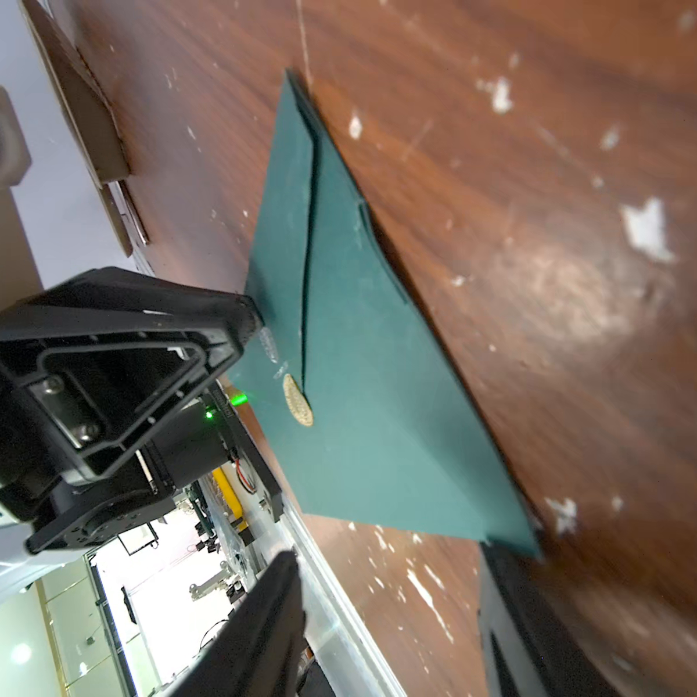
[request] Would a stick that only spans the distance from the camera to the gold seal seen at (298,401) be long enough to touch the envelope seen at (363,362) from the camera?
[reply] Yes.
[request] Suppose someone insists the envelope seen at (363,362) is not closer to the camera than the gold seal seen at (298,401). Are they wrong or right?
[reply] Wrong.
